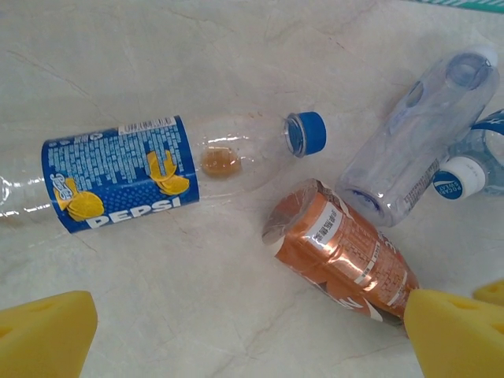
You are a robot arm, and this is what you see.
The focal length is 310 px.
A speaker who always confuses left and right asks for 'the right one' of the white cap at (461, 177) and the blue cap at (312, 122) in this picture. Which do they actually want, the blue cap at (312, 122) or the white cap at (461, 177)?
the blue cap
A person faces the camera. To push the white cap at (461, 177) toward the blue cap at (312, 122), which way should they slide it, their left or right?
right
